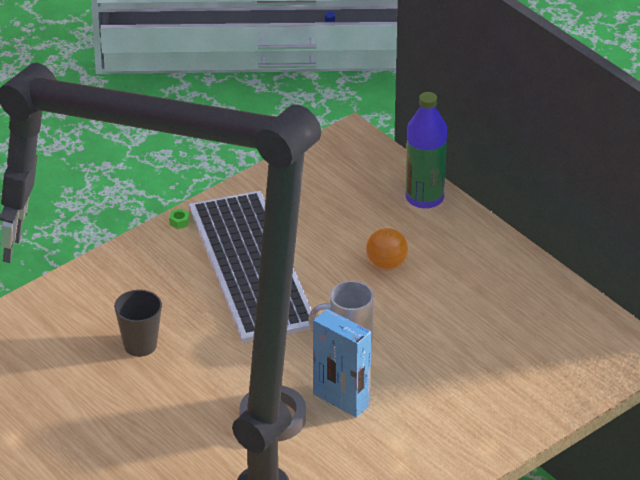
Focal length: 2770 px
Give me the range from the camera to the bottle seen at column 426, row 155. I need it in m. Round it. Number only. 4.8
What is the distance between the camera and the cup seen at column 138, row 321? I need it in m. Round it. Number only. 4.5
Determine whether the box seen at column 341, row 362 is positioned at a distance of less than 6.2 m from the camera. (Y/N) Y
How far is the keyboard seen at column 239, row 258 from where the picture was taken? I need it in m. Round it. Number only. 4.7
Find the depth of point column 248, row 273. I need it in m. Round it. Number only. 4.7
